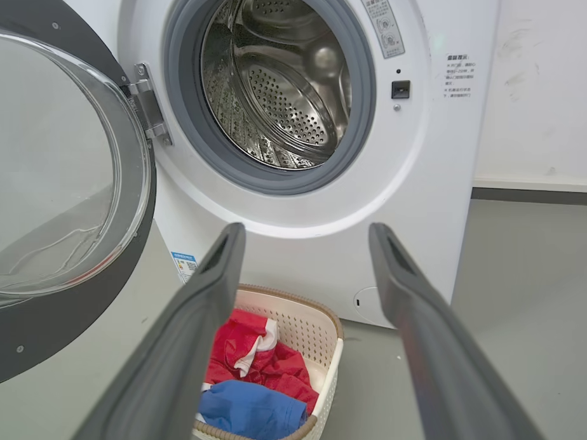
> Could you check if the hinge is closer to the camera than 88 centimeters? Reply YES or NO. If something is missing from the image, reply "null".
YES
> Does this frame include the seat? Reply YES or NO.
NO
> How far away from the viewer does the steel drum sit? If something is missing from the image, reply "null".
83 centimeters
